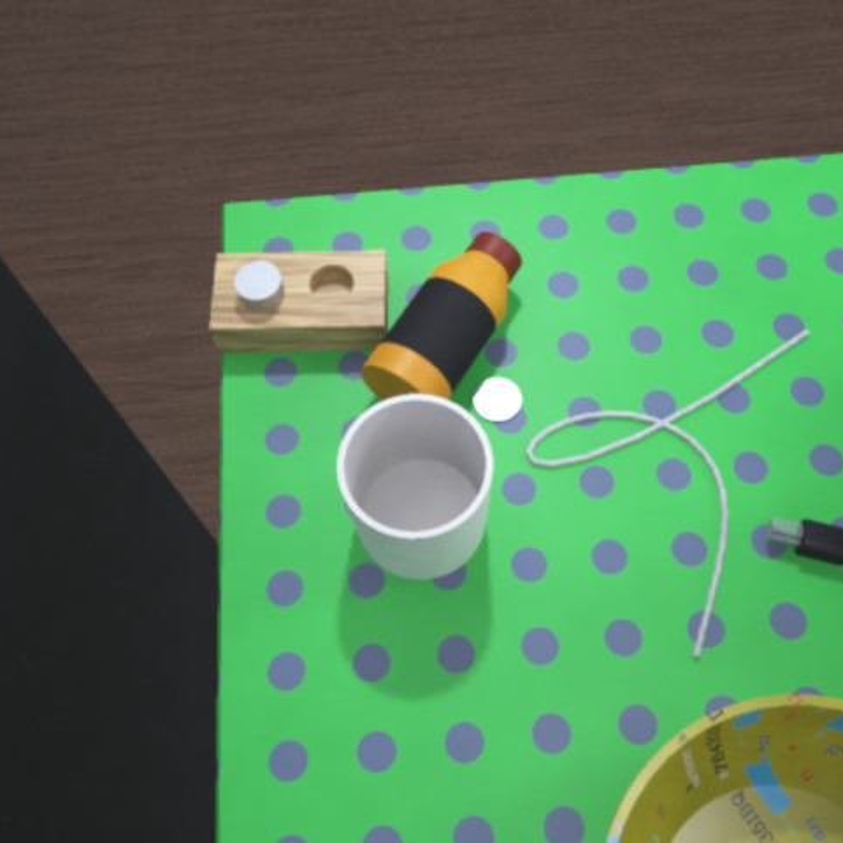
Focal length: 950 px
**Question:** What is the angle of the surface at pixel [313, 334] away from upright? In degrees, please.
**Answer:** 2 deg

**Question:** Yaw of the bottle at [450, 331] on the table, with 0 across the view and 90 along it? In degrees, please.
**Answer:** 58 deg

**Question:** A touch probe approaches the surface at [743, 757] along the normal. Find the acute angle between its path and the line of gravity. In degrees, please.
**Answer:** 48 deg

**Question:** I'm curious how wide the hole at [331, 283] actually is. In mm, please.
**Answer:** 24 mm

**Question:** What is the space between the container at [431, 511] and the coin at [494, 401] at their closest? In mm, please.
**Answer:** 32 mm

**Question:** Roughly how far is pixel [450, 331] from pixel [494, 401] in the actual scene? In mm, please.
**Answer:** 51 mm

